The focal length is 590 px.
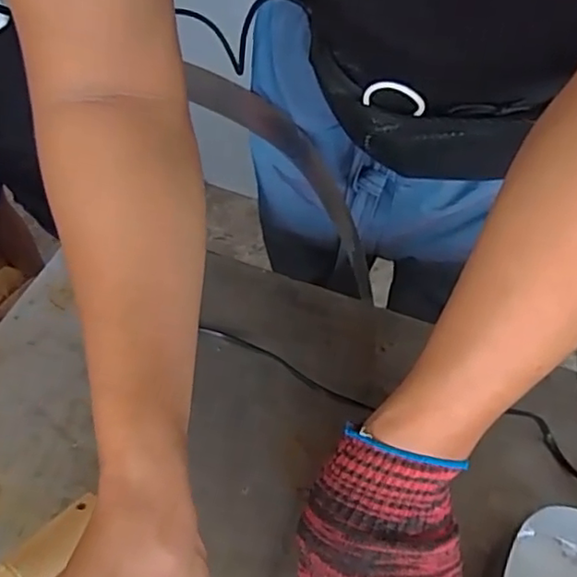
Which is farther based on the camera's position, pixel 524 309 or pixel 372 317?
pixel 372 317

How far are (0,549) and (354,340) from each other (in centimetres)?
30.4

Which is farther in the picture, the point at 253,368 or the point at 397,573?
the point at 253,368

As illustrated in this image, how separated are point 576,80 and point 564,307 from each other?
104mm

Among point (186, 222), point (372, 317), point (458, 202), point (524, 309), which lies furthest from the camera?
point (458, 202)

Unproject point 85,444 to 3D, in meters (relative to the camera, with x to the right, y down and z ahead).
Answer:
(-0.151, 0.116, 0.421)

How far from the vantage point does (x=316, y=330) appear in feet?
1.630

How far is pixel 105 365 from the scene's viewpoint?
0.291 metres

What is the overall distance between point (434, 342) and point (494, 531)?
0.156 meters

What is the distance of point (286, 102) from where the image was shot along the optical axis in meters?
0.577

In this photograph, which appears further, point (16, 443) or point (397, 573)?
point (16, 443)

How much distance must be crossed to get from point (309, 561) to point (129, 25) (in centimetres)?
29.8

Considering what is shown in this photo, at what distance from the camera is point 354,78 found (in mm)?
468

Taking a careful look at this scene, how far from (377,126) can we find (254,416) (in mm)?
253

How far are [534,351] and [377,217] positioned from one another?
337 millimetres

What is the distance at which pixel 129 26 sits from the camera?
29.9 centimetres

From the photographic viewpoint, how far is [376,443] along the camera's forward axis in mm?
324

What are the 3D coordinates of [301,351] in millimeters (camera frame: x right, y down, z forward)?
(8, 52, 483)

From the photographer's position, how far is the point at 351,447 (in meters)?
0.334

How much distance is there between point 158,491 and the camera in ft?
0.844

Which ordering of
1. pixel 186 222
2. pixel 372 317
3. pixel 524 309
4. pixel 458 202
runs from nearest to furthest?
1. pixel 524 309
2. pixel 186 222
3. pixel 372 317
4. pixel 458 202

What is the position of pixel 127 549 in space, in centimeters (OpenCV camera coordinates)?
(-6.9, 11.2, 24.3)

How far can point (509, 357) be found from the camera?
0.306 meters
